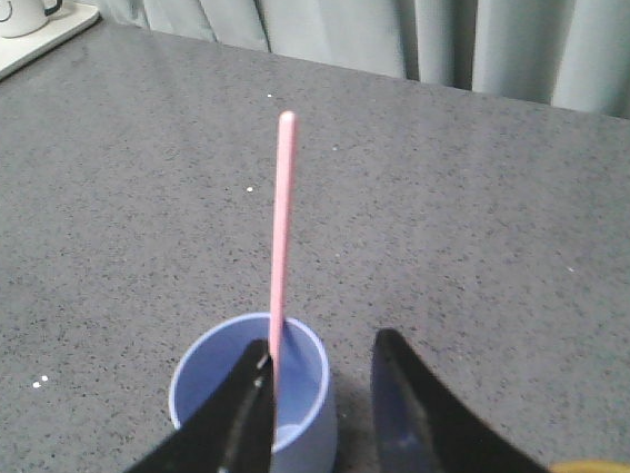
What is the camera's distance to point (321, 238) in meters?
0.47

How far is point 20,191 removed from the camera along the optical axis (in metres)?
0.59

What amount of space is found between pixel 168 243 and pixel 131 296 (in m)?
0.06

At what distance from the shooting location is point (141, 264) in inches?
19.04

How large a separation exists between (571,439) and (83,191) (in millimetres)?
488

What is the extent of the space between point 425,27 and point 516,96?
12.1 centimetres

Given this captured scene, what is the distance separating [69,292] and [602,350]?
414mm

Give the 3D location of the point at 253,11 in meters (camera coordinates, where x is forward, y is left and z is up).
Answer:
(0.679, 0.076, 0.279)

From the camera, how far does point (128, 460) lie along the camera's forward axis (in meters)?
0.36

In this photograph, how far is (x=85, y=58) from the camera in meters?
0.79

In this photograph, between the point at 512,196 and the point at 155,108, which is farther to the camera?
the point at 155,108

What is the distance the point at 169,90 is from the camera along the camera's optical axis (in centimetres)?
68.8

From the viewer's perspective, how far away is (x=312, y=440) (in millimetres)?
261

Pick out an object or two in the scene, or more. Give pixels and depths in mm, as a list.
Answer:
- white smiley mug (6,0): 828 mm
- pale tray (40,36): 846 mm
- cup (300,386): 322 mm
- chopstick (283,228): 268 mm

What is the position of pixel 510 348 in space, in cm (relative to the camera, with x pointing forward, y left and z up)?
(37.0, -13.1, -7.5)

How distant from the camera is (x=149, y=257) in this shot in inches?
19.20

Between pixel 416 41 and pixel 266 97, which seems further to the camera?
pixel 266 97

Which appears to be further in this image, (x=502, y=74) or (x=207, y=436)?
(x=502, y=74)
